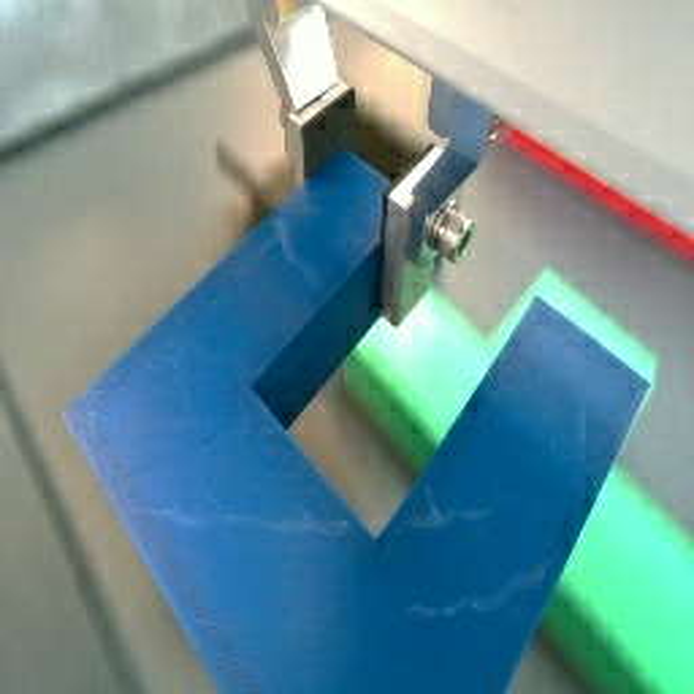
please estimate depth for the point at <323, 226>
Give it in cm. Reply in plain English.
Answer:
Measured from the camera, the point at <323, 226> is 12.8cm away.
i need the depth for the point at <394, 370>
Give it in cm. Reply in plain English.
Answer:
Relative to the camera, the point at <394, 370> sits at a depth of 19.5cm.
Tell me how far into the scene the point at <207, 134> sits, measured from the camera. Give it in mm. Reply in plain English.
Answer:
The z-distance from the camera to the point at <207, 134> is 329mm.
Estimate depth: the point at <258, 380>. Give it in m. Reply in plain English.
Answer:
In camera coordinates, the point at <258, 380> has a depth of 0.107m.
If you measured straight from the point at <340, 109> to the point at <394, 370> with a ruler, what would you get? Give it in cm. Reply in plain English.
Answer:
The Euclidean distance from the point at <340, 109> to the point at <394, 370> measures 9.2cm.
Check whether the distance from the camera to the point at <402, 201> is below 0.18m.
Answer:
yes
